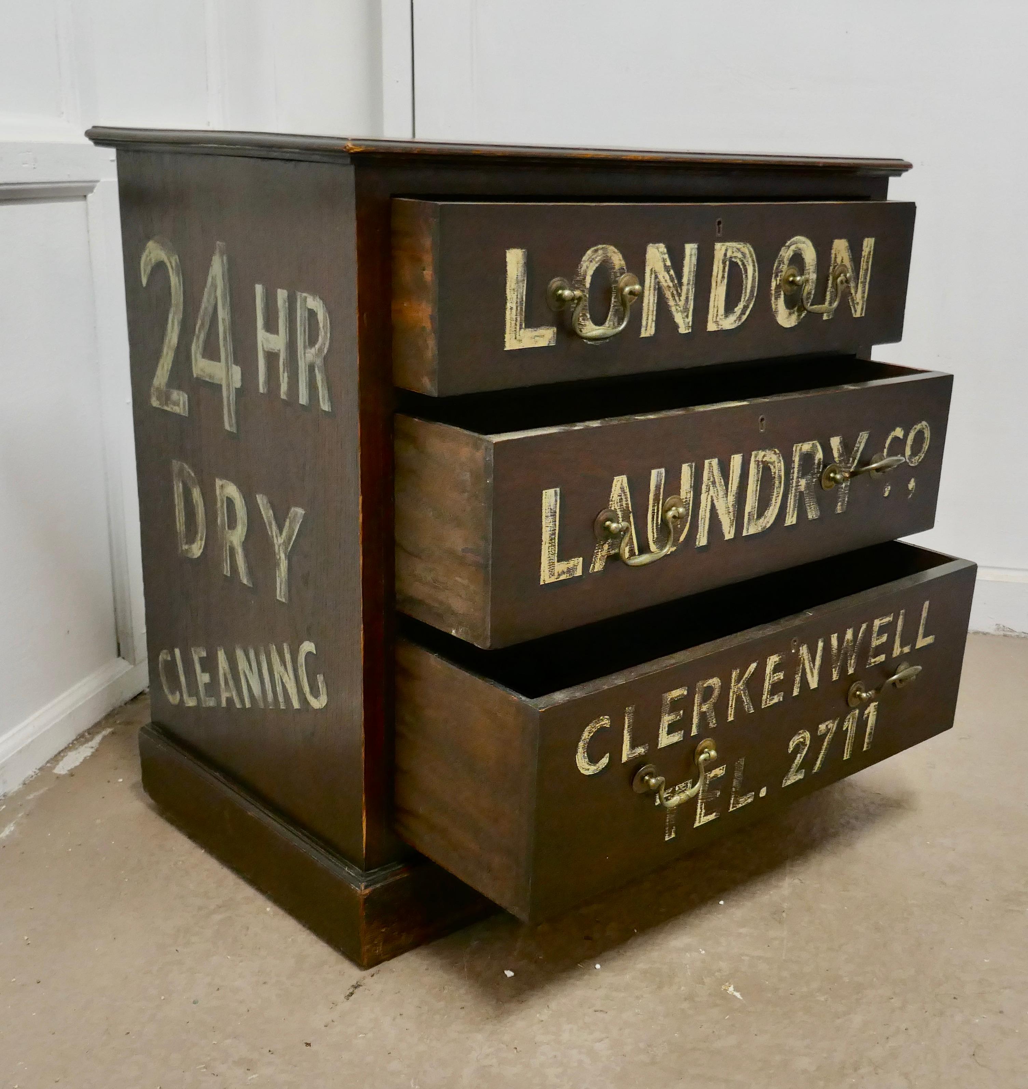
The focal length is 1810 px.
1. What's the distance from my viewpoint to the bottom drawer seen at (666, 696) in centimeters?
176 cm
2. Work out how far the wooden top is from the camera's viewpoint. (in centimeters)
165 cm
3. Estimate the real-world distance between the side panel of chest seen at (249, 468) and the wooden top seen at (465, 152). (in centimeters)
41 cm
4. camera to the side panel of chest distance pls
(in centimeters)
185 cm
